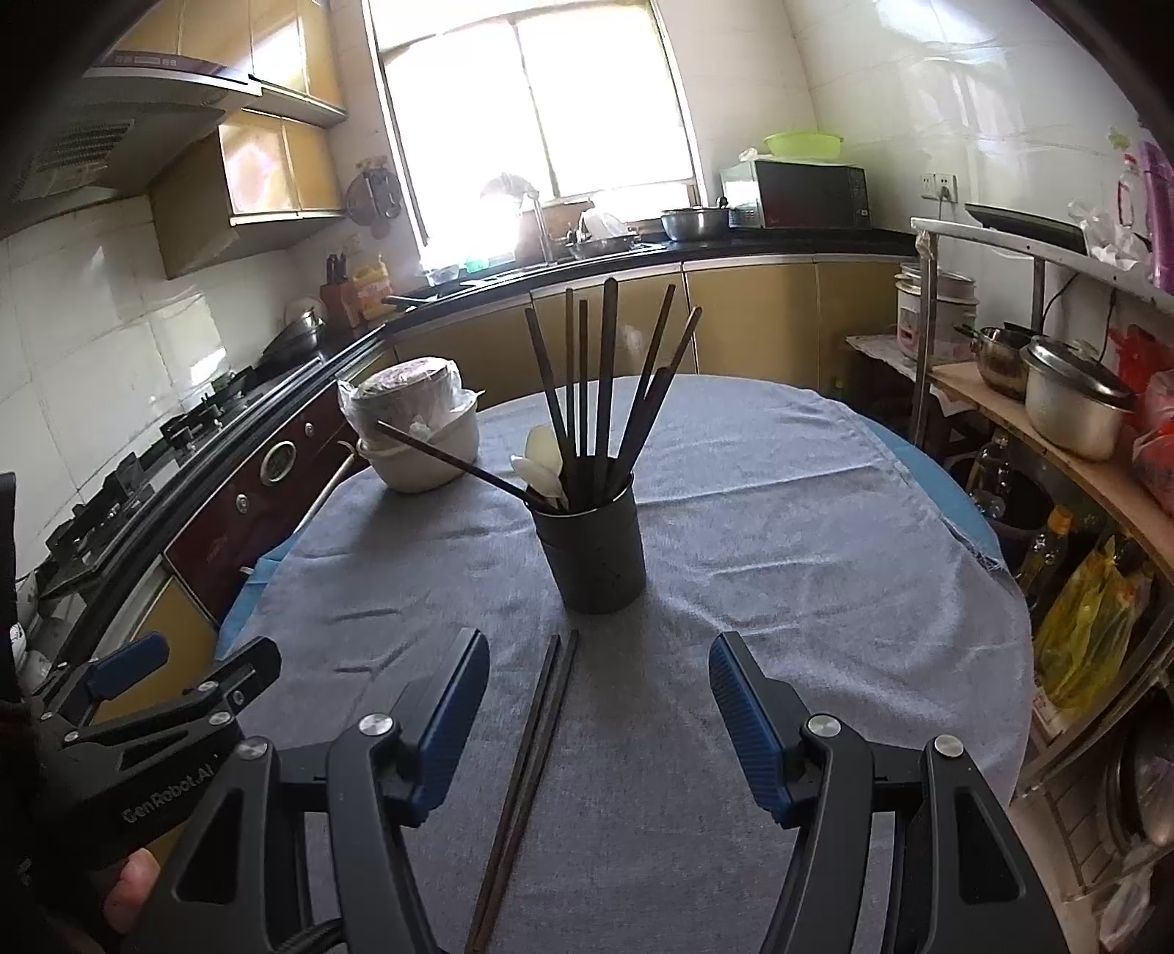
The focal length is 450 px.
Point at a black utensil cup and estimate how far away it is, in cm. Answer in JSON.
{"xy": [593, 551], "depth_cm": 31.7}
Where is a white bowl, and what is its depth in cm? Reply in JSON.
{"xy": [409, 472], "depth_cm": 54.7}
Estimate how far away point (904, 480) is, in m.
0.398
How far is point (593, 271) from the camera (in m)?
1.091
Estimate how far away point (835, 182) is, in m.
1.035
